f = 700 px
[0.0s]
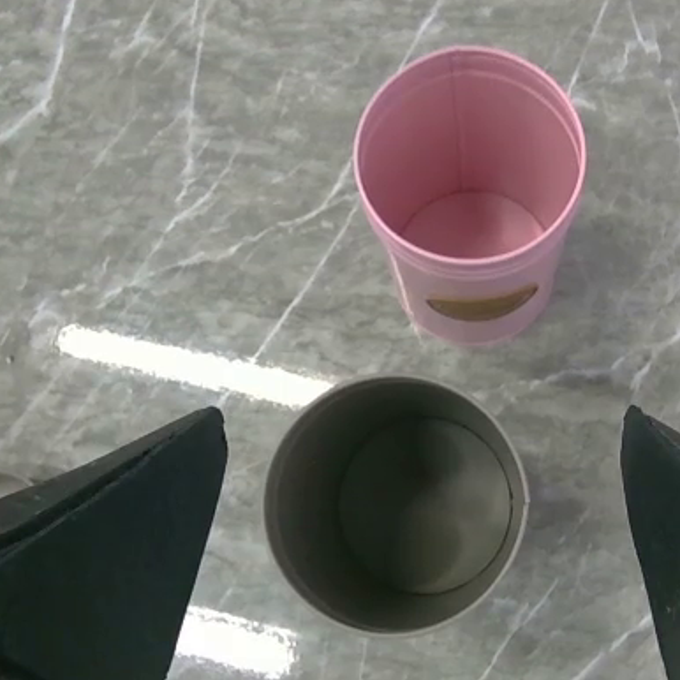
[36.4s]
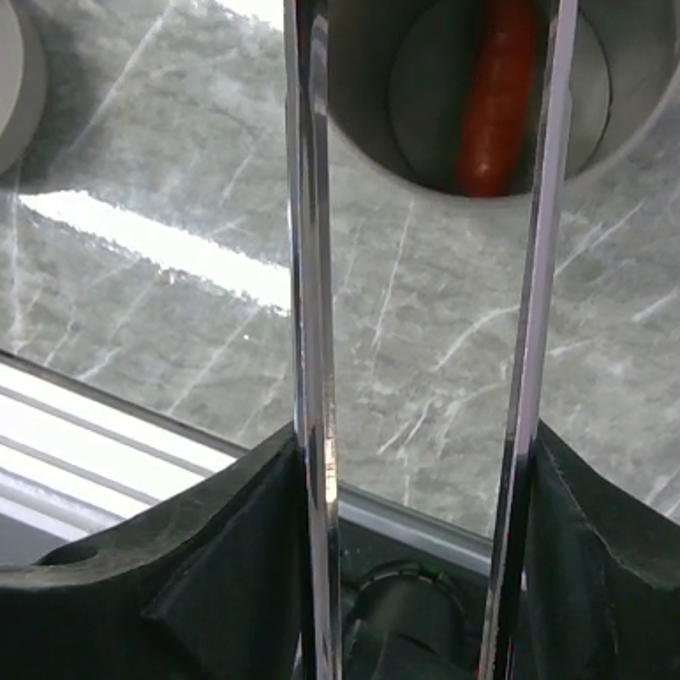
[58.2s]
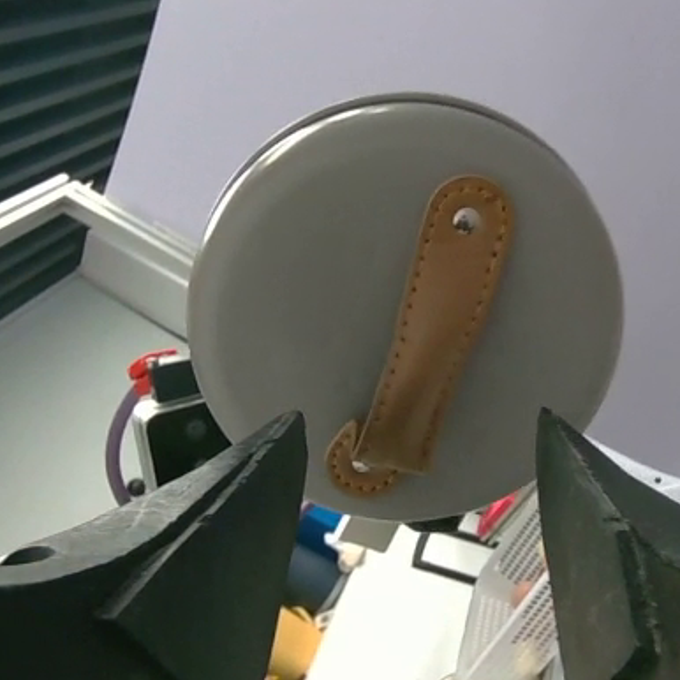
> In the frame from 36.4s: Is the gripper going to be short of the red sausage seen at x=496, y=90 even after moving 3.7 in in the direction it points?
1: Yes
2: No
1
